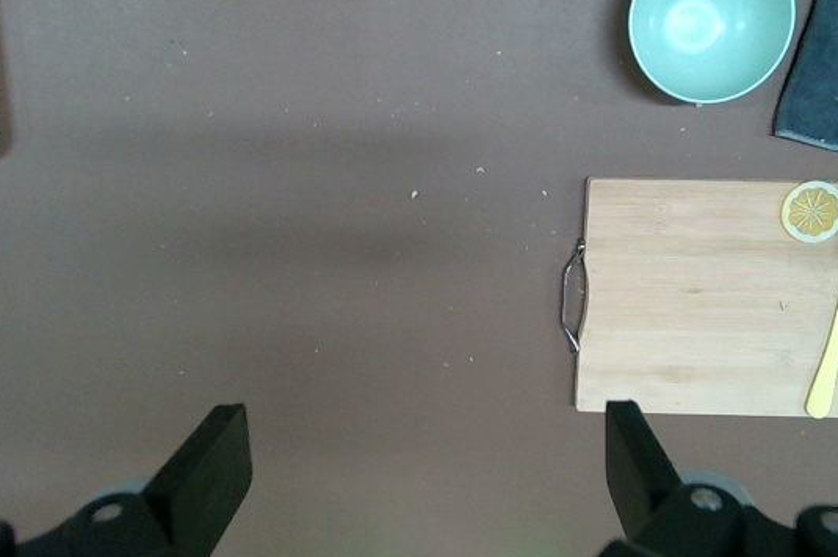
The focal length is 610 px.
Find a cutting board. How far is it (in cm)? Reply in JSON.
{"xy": [710, 307], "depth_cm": 57.9}
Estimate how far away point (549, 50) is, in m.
0.548
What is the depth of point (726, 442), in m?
0.617
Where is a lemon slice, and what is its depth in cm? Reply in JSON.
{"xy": [815, 208], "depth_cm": 55.4}
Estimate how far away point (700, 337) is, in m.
0.586
